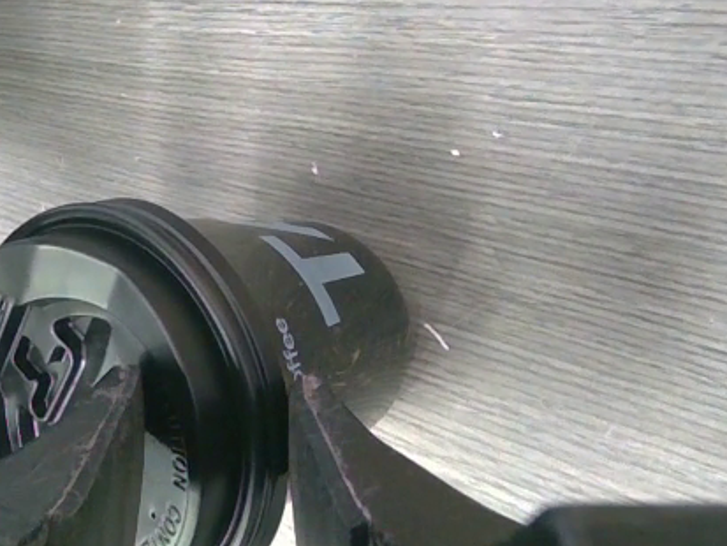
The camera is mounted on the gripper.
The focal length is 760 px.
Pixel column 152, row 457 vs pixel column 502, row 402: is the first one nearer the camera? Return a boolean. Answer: true
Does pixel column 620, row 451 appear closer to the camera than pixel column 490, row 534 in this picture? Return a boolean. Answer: false
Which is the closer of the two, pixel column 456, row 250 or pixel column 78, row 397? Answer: pixel column 78, row 397
